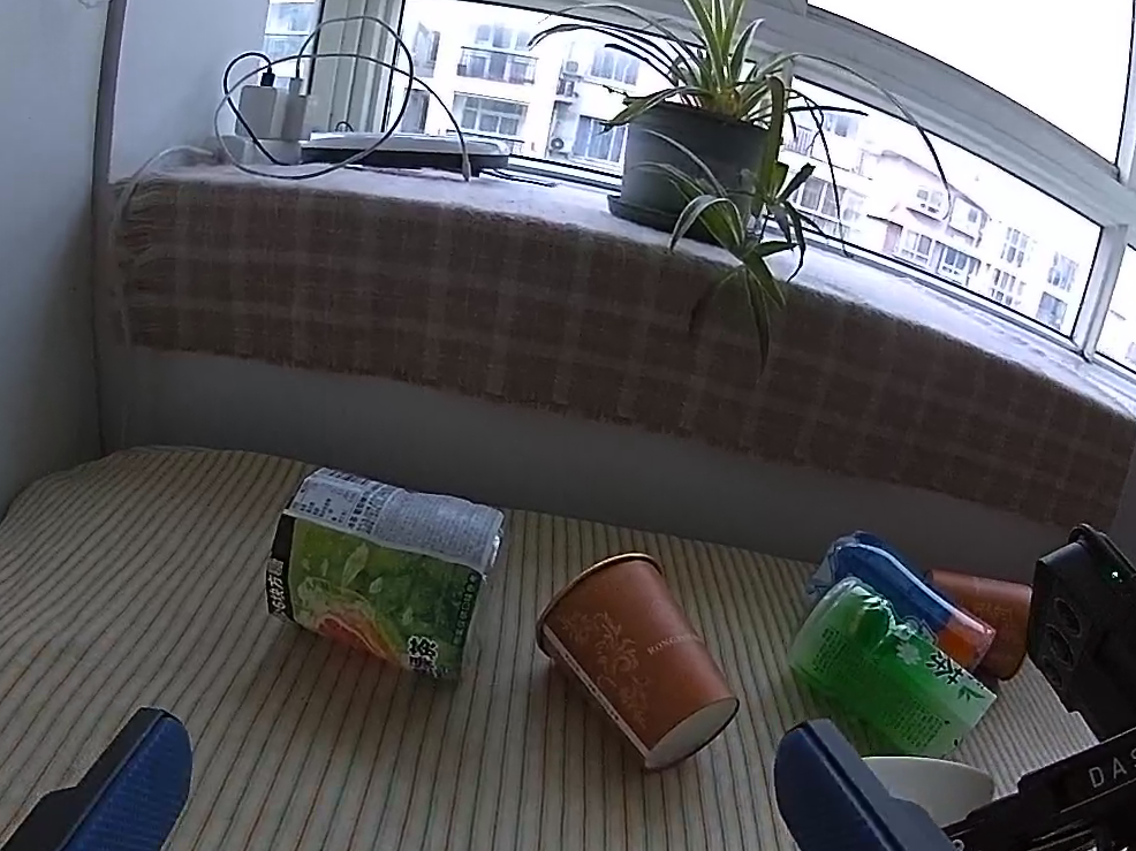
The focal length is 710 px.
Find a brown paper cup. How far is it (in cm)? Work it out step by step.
Position in the image: (618, 630)
Opposite edges: (593, 699), (689, 621)
Span in pixels = √((689 − 593)² + (699 − 621)²) = 124 px
Real span ≈ 5.5 cm
Depth = focal length × real span ÷ span in pixels = 710 × 5.5 ÷ 124 = 31.5 cm
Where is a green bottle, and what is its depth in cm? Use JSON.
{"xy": [873, 662], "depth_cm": 32.7}
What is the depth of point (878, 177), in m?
1.07
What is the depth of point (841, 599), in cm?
35.0
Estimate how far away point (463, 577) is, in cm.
29.8
